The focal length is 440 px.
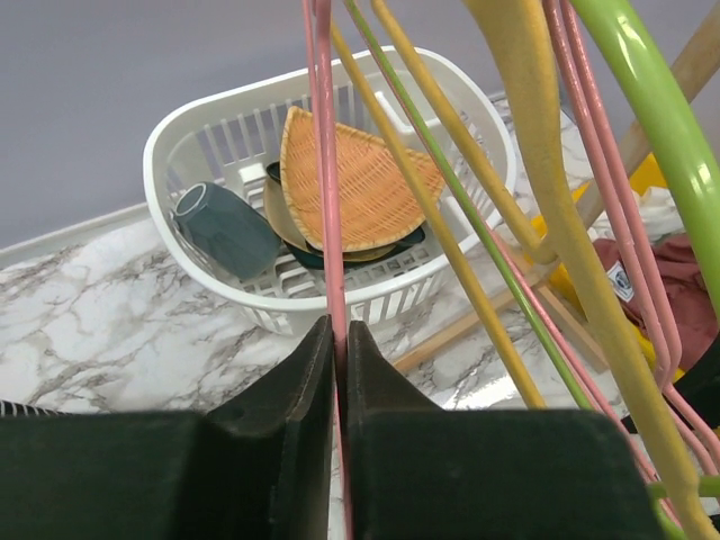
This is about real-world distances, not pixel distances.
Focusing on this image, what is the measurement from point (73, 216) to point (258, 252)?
30.9 centimetres

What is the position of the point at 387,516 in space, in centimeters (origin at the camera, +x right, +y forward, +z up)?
(0.2, 3.0, -1.6)

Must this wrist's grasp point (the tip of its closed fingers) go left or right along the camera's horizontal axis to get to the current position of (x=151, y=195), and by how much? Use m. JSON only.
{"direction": "left", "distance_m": 0.219}

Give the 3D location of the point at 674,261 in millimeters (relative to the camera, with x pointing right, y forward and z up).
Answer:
(384, 537, 17)

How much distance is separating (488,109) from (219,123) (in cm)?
33.5

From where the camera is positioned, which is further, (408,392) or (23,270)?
(23,270)

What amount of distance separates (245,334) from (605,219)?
49.8cm

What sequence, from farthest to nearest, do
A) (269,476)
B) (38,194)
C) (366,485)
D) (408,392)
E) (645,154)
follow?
(38,194), (645,154), (408,392), (269,476), (366,485)

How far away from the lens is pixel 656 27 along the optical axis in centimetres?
61.1

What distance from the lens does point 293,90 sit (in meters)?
0.569

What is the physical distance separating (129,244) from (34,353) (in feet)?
0.597

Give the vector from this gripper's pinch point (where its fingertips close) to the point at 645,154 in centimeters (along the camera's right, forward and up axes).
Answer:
(23.7, 20.7, 11.7)

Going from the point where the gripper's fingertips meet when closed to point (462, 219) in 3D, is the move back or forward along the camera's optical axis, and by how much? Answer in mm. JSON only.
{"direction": "forward", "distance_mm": 365}

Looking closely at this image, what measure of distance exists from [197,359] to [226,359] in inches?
1.45

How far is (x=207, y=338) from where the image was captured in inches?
22.09

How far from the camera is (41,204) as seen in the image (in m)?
0.586

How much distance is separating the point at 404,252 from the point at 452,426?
0.547 metres

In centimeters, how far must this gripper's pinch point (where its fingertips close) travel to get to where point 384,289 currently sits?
26.7

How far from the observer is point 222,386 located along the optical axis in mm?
531

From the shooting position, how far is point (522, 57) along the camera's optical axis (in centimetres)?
10.8

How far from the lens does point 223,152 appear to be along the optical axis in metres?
0.592

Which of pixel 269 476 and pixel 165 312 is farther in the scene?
pixel 165 312

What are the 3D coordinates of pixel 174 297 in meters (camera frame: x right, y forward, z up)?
(-0.252, 0.588, -0.030)

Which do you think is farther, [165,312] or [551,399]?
[165,312]

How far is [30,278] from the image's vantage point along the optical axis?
60.2 cm

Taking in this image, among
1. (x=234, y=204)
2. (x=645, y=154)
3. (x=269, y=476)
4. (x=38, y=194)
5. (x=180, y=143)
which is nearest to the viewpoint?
(x=269, y=476)

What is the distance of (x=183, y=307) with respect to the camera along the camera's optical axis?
0.581m
